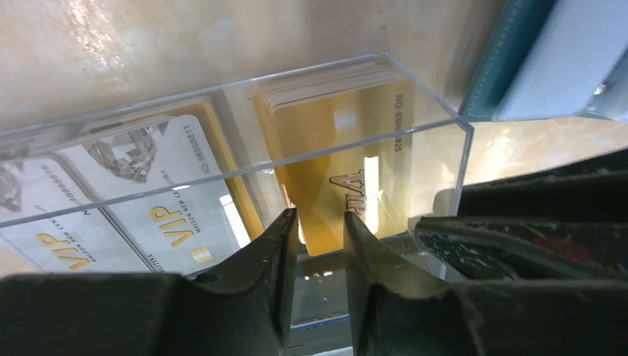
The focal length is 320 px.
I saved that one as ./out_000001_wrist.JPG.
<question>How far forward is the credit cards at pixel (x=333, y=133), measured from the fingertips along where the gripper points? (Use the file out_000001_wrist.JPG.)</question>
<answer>1.4 cm</answer>
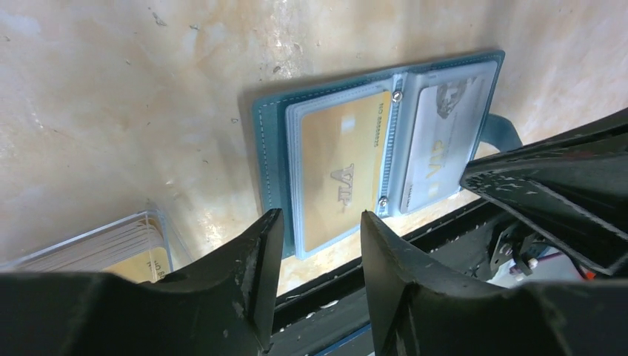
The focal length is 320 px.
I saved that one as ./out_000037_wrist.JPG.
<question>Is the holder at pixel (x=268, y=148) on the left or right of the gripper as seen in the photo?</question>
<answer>left</answer>
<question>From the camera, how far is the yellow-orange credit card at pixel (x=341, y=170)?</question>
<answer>17.2 cm</answer>
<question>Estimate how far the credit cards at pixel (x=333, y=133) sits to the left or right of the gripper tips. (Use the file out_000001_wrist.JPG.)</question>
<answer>right: 0.6 cm</answer>
